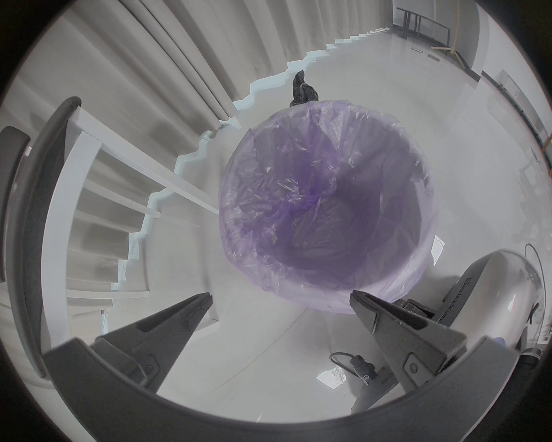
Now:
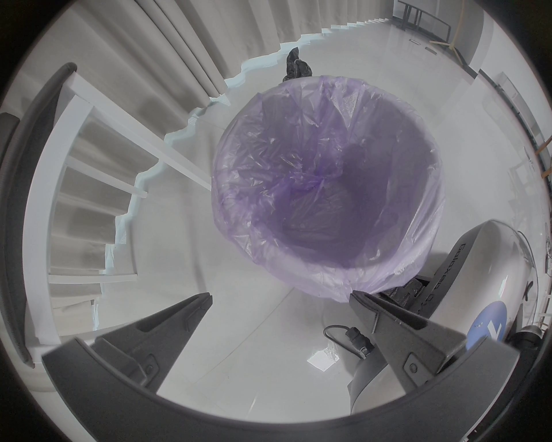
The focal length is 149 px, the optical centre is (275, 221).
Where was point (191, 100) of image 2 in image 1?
[201, 123]
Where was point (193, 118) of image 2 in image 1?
[204, 141]
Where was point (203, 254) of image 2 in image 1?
[214, 277]
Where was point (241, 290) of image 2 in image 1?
[250, 314]
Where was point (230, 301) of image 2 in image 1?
[239, 323]
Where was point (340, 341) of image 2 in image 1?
[346, 365]
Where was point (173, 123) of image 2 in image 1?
[185, 147]
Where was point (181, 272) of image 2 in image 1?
[192, 293]
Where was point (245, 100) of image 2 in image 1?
[253, 123]
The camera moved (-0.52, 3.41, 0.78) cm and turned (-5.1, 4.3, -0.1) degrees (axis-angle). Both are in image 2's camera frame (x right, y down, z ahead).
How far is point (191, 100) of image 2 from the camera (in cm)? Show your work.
In image 1: (201, 123)
Lens distortion: too large to triangulate
Estimated depth ≈ 43.8 cm
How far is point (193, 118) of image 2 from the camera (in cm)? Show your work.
In image 1: (204, 141)
Lens distortion: too large to triangulate
Estimated depth ≈ 52.8 cm
